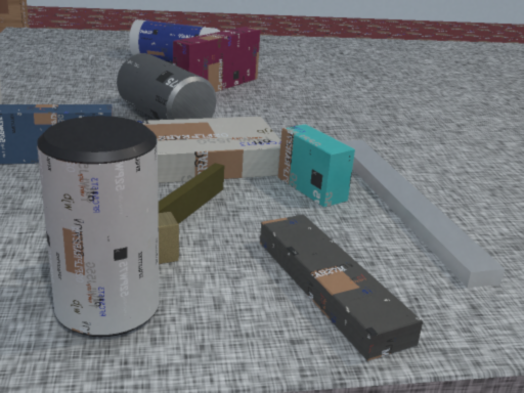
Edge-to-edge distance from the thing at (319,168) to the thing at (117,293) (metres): 0.192
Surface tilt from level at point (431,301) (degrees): 0
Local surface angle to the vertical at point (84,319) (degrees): 0
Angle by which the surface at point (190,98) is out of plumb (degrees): 0
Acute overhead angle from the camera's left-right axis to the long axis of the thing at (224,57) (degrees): 55
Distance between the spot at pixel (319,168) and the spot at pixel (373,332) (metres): 0.209
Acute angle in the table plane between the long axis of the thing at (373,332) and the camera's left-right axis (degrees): 64
